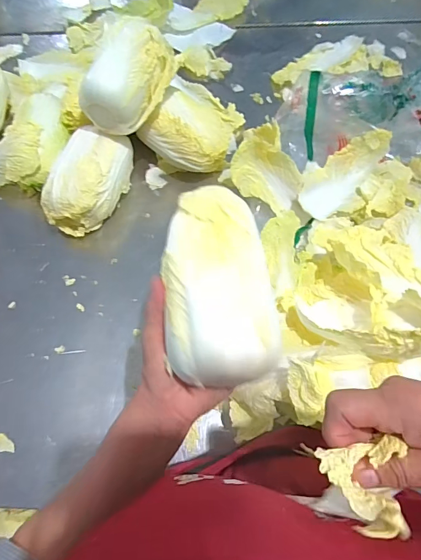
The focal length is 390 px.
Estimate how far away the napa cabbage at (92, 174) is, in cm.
63.7
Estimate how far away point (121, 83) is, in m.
0.535
